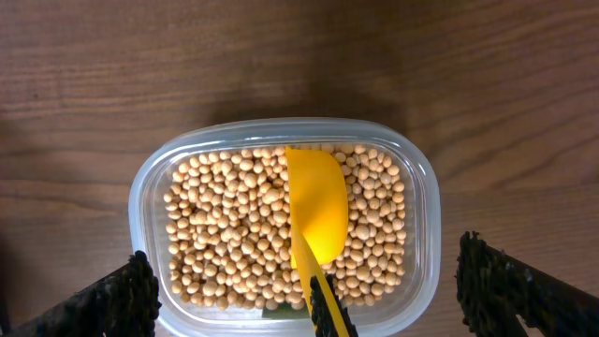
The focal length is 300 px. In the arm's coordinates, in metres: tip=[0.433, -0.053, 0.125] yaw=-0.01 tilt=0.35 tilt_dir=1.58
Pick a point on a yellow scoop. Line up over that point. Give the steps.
Yellow scoop: pixel (316, 182)
Going straight down, the gripper lands at: (297, 231)
Error right in the picture ≈ 0.009 m
Error up in the picture ≈ 0.023 m
Picture right, in the arm's axes = (cos(yaw), sin(yaw)) = (cos(-0.01), sin(-0.01)) = (1.000, -0.010)
Picture up, in the arm's axes = (-sin(yaw), cos(yaw)) = (0.010, 1.000)
Move = error right × picture right + error up × picture up = 0.009 × (1.000, -0.010) + 0.023 × (0.010, 1.000) = (0.009, 0.023) m
New position = tip + move = (0.433, -0.053) + (0.009, 0.023) = (0.442, -0.030) m
Distance to move = √(0.009² + 0.023²) = 0.025 m
Already lined up (within 0.02 m)? 0.025 ≥ 0.02, so no
